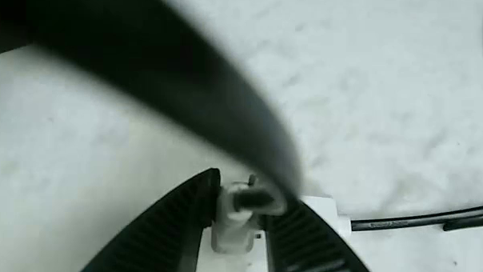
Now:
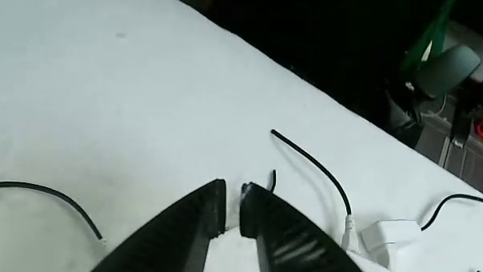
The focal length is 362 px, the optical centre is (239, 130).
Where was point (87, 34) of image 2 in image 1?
out of view
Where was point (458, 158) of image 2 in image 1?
out of view
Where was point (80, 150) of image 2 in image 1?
[260, 37]
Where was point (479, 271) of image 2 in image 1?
out of view
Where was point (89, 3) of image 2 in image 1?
out of view
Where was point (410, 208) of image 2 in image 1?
out of view
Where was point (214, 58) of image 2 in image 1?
out of view
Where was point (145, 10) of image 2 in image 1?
out of view
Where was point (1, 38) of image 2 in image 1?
out of view
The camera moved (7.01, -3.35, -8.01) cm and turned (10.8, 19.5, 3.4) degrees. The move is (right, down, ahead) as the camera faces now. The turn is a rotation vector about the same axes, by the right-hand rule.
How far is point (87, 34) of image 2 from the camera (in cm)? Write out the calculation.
In image 1: out of view, so can't triangulate
Depth by eye ≈ 43.3 cm
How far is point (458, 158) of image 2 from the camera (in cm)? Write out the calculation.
In image 1: out of view, so can't triangulate
Depth by eye ≈ 140.3 cm
